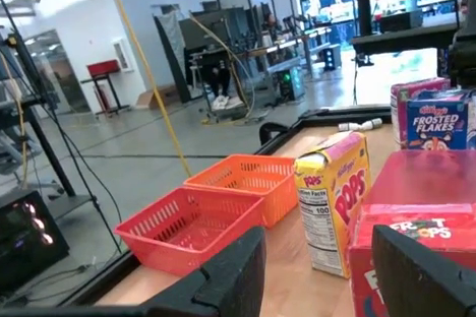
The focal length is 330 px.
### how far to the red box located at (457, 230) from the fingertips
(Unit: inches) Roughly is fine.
Approx. 4 in

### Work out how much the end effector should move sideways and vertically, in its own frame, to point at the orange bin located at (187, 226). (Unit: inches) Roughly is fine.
6 in left, 6 in down

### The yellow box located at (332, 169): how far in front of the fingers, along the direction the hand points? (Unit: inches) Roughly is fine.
Approx. 7 in

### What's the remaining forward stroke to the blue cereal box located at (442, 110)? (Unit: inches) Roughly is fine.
Approx. 11 in

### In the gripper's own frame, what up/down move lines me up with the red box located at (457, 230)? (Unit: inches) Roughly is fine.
1 in down

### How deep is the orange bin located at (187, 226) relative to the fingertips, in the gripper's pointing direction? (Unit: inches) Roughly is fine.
Approx. 12 in

